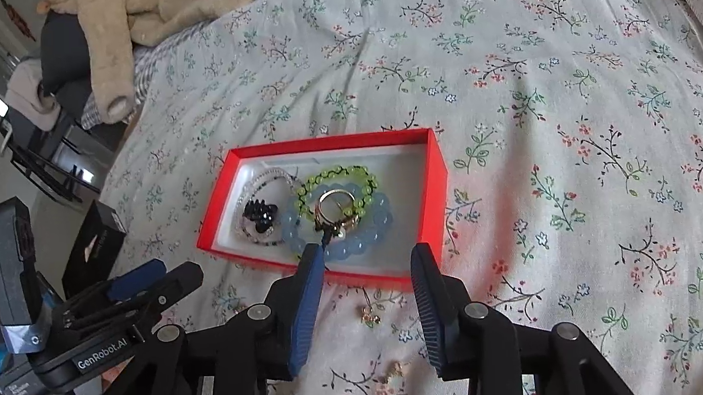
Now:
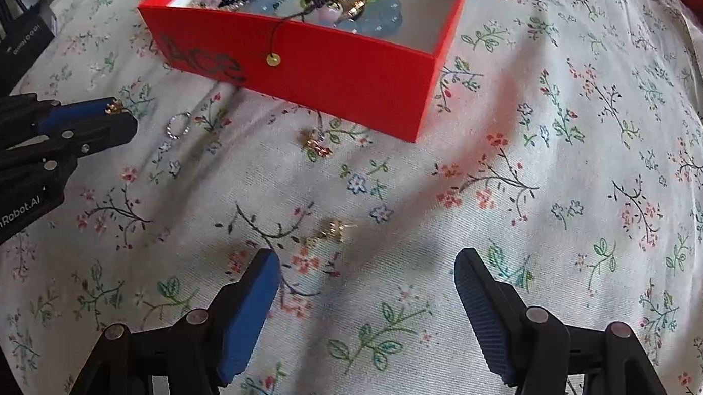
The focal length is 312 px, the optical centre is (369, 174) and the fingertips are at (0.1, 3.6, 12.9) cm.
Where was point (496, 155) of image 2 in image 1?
[499, 283]
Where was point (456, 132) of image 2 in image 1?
[467, 272]
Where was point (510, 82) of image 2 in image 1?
[505, 196]
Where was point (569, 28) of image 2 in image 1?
[553, 79]
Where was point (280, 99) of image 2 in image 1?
[334, 284]
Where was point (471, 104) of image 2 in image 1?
[475, 238]
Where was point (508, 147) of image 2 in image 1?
[509, 272]
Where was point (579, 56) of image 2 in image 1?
[570, 114]
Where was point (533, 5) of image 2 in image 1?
[513, 74]
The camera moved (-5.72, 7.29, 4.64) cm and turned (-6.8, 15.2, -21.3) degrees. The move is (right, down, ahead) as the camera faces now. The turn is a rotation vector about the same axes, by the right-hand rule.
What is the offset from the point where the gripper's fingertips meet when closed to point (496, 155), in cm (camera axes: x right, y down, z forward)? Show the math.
Same point in image 1: (499, 283)
Lens distortion: large, but it has little effect on this depth
Without the rotation = (499, 283) rotated by (6.8, -15.2, 21.3) degrees = (372, 260)
Disparity in x = 372 - 496 = -124 px
Pixels from centre = 372 - 369 = 3 px
Depth = (focal length × move right - pixels from centre × move ahead) / disparity = (312 × (-5.72) - 3 × 4.64) / (-124) = (-1784.64 - 13.92) / (-124) = -1798.56 / (-124) = 14.5 cm
Right of the camera ≈ 6.2 cm
Down from the camera ≈ -0.9 cm
Offset = (right, down, depth) - fingertips = (6.2, -0.9, 14.5) - (0.1, 3.6, 12.9) = (6.1, -4.5, 1.6) cm
Would closing now pinch that exact spot? no
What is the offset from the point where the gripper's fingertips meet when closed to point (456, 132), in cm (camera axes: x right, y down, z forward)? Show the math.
Same point in image 1: (467, 272)
Lens distortion: too large to triangulate
Depth by eye ≈ 16.1 cm
Right of the camera = (x - centre x) × depth / focal length = (456 - 369) × 16.1 / 312 = 4.5 cm
Down from the camera = (y - centre y) × depth / focal length = (132 - 174) × 16.1 / 312 = -2.2 cm
Offset = (right, down, depth) - fingertips = (4.5, -2.2, 16.1) - (0.1, 3.6, 12.9) = (4.4, -5.8, 3.2) cm
Would closing now pinch that exact spot? no
